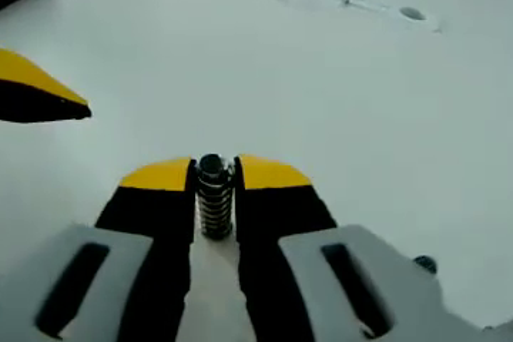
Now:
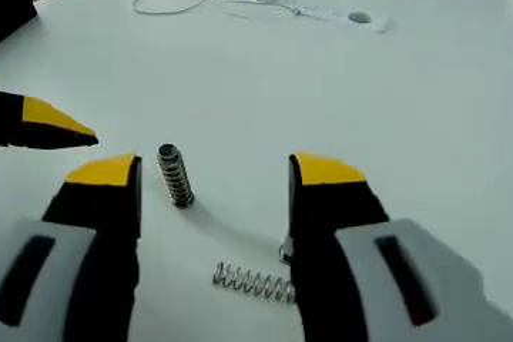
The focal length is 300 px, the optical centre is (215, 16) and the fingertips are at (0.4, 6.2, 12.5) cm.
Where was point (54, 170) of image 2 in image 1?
[49, 154]
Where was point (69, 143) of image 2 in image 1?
[55, 114]
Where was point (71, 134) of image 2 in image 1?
[56, 101]
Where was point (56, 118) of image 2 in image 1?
[37, 80]
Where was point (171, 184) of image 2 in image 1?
[208, 210]
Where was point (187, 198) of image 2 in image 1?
[224, 228]
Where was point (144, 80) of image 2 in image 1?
[168, 59]
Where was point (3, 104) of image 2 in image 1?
out of view
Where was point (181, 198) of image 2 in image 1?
[216, 228]
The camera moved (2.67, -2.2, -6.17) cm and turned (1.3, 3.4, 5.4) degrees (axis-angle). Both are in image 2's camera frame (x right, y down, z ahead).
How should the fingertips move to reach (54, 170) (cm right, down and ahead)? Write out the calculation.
In image 1: (49, 154)
Lens distortion: too large to triangulate
Depth by eye ≈ 20.9 cm
Right of the camera ≈ -14.1 cm
Down from the camera ≈ 13.5 cm
From the fingertips = (right, down, depth) - fingertips = (-14.1, 13.5, 20.9) - (0.4, 6.2, 12.5) = (-14.5, 7.3, 8.4) cm
Would closing now pinch that exact spot? no
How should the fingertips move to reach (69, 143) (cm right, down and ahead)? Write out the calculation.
In image 1: (55, 114)
Lens distortion: too large to triangulate
Depth by eye ≈ 14.9 cm
Right of the camera ≈ -8.6 cm
Down from the camera ≈ 7.4 cm
From the fingertips = (right, down, depth) - fingertips = (-8.6, 7.4, 14.9) - (0.4, 6.2, 12.5) = (-9.0, 1.2, 2.4) cm
Would closing now pinch that exact spot? no
